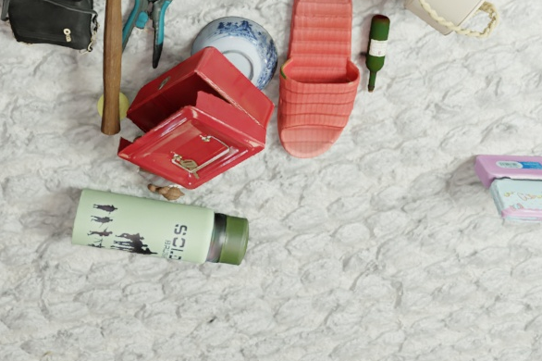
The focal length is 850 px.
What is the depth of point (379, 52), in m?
1.088
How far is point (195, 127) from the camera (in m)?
0.999
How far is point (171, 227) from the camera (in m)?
1.110
